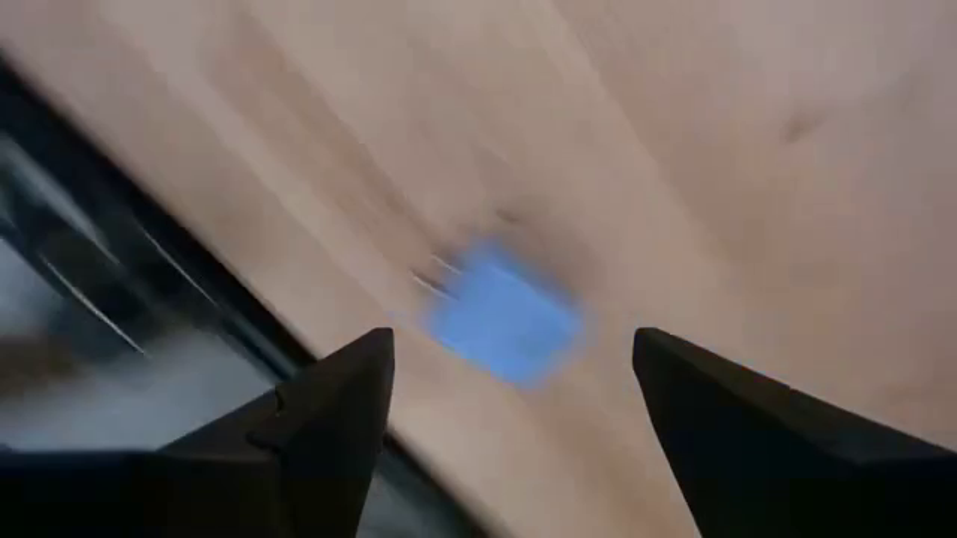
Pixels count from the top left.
Input: fingers to the block @ (x=506, y=317) how far
1) 10.3cm
2) 5.2cm
3) 2.6cm
Output: 1
